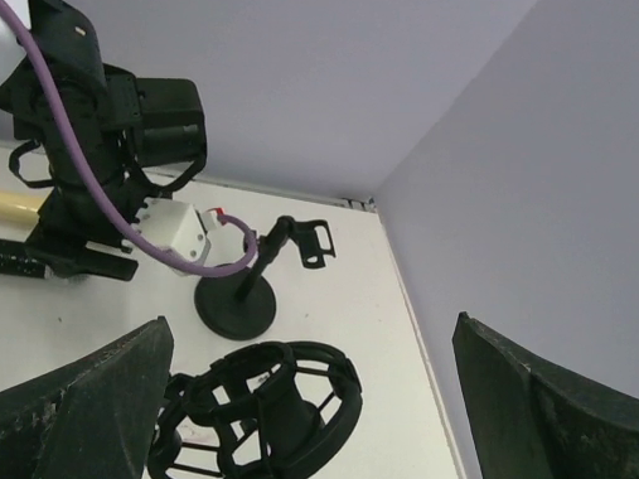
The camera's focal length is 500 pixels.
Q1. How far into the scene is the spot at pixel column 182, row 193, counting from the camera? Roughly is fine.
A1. 76 cm

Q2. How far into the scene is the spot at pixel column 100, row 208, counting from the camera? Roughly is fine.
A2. 44 cm

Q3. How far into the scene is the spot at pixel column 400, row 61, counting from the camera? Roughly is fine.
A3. 74 cm

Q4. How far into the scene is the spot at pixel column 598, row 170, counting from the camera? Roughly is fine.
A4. 60 cm

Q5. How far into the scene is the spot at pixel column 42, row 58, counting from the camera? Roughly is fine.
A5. 31 cm

